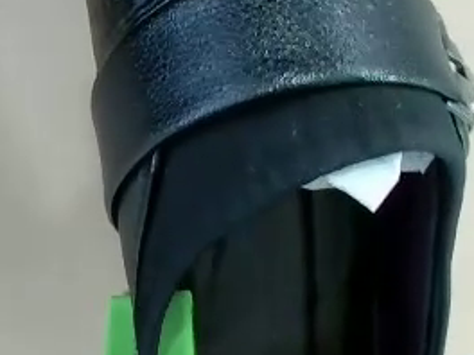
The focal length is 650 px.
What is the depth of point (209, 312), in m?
0.145
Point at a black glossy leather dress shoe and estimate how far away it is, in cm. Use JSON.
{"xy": [273, 47], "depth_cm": 9.8}
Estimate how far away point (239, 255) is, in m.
0.142
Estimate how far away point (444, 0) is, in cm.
18.8
